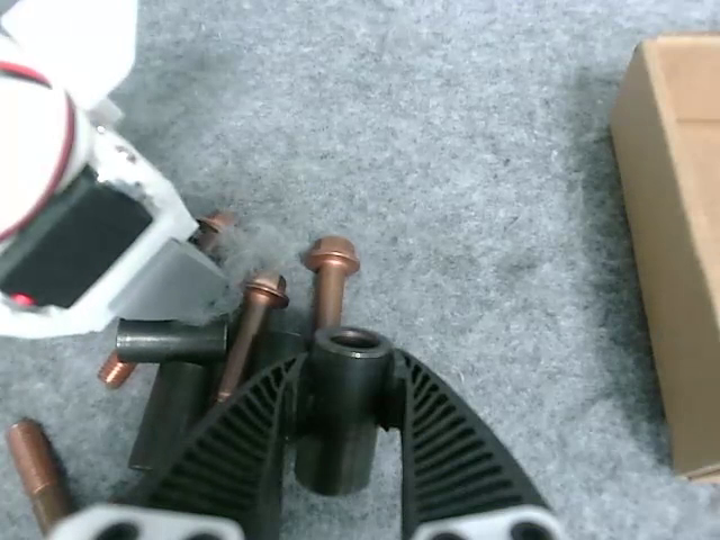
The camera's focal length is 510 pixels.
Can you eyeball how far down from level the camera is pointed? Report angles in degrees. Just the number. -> 61
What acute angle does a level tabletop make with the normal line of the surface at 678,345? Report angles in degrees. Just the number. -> 2
